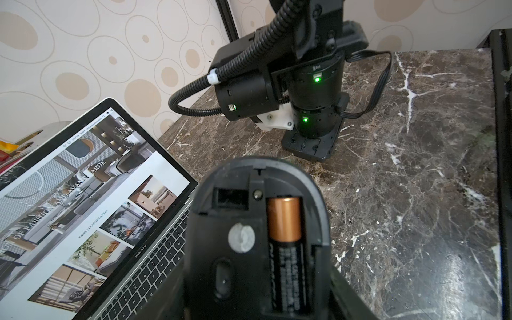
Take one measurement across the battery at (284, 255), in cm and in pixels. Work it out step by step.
Physical span: about 1.3 cm
Endpoints: (269, 256), (304, 254)
Span in the image = sqrt((304 - 269)^2 + (256 - 254)^2) = 35 px
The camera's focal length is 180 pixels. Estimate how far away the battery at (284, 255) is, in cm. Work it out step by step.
Distance from the camera = focal length * physical span / span in the image = 180 * 1.3 / 35 = 6.7 cm
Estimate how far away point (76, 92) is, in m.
0.437
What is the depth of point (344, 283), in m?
0.068
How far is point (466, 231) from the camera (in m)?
0.210
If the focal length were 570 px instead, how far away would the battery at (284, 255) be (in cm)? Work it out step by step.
Distance from the camera = focal length * physical span / span in the image = 570 * 1.3 / 35 = 21.2 cm
